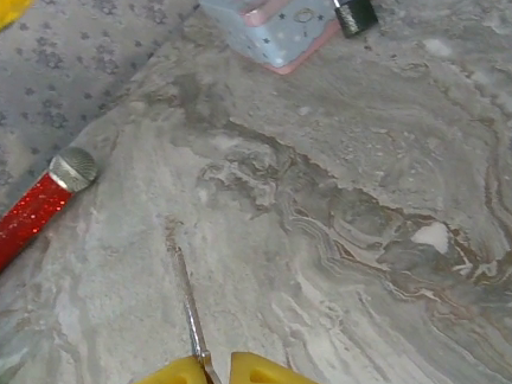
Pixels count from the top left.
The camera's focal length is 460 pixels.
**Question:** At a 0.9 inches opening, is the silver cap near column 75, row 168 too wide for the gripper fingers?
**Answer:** yep

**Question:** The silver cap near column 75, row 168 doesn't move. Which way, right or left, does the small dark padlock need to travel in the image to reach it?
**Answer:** left

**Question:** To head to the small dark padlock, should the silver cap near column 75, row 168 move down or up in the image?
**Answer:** up

